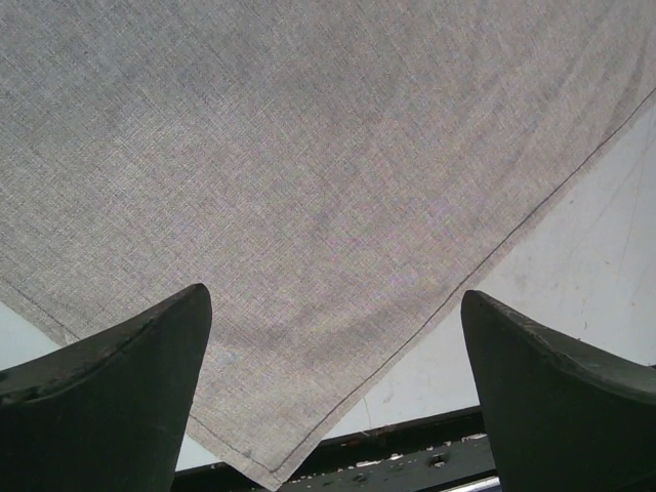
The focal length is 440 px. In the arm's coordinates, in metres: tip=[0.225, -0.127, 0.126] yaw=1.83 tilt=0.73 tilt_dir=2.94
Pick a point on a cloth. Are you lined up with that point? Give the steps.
Cloth: pixel (300, 153)
Where the gripper would land, going straight down: (258, 234)
Offset right in the image: about 0.027 m
Offset up in the image: about 0.046 m
Image right, in the arm's axes = (cos(yaw), sin(yaw)) = (cos(1.83), sin(1.83)) = (-0.256, 0.967)
Image up, in the arm's axes = (-sin(yaw), cos(yaw)) = (-0.967, -0.256)
Move = offset right * image right + offset up * image up = 0.027 * (-0.256, 0.967) + 0.046 * (-0.967, -0.256) = (-0.051, 0.014) m
New position = tip + move = (0.225, -0.127) + (-0.051, 0.014) = (0.174, -0.113) m
Distance to move = sqrt((-0.051)^2 + 0.014^2) = 0.053 m
Lined up (within 0.02 m)? 0.053 >= 0.02, so no
